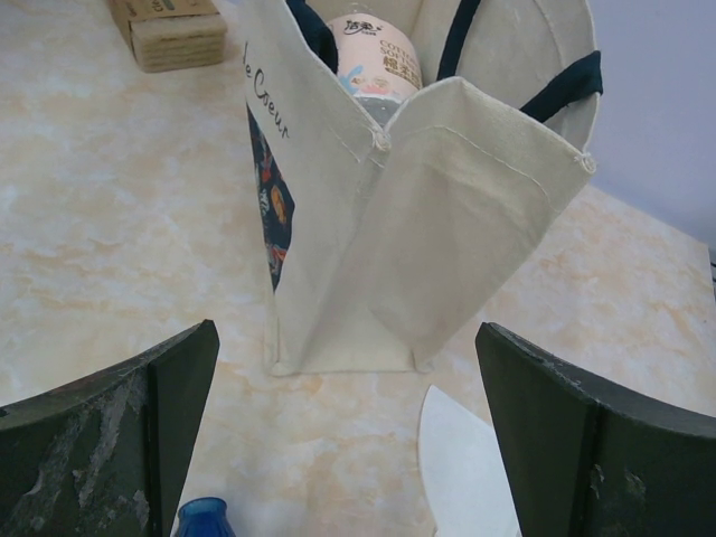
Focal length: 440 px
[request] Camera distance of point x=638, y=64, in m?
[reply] ~0.495 m
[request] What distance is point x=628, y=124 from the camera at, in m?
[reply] ~0.548 m
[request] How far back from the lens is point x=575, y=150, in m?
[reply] ~0.184 m
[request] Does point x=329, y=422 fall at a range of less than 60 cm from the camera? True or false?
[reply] true
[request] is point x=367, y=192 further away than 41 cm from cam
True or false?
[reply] false
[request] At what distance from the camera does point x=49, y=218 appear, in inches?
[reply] ~14.7 in
